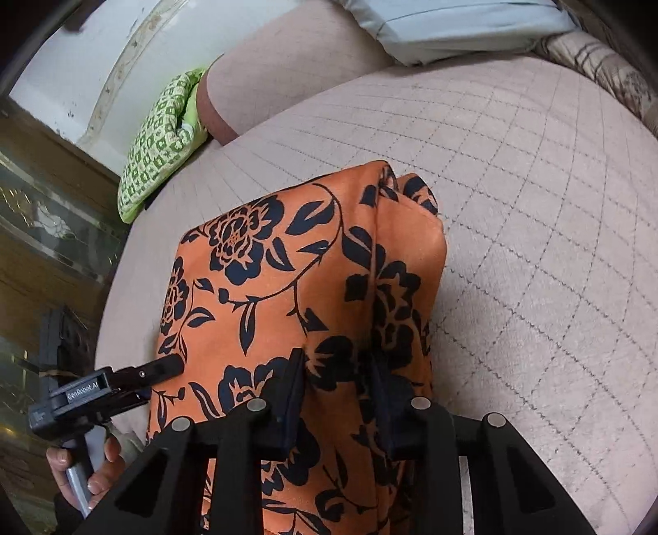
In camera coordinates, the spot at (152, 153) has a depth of 20.4 inches.
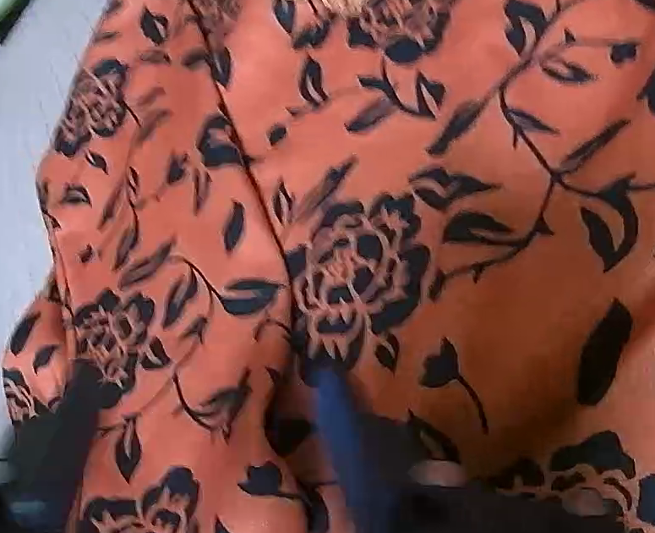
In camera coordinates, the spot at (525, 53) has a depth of 6.4 inches.
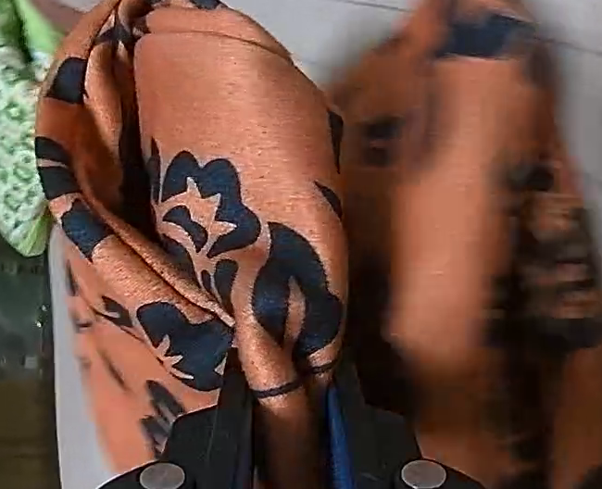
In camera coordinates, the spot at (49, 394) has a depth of 53.5 inches.
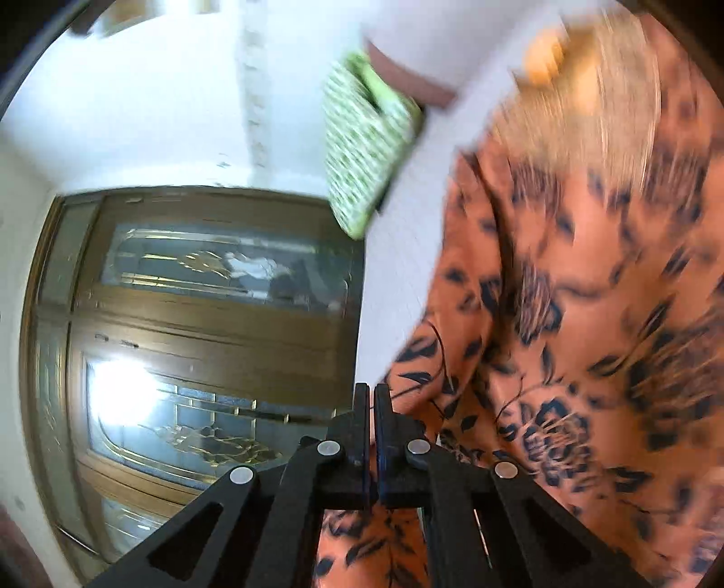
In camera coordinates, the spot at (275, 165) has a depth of 45.4 inches.
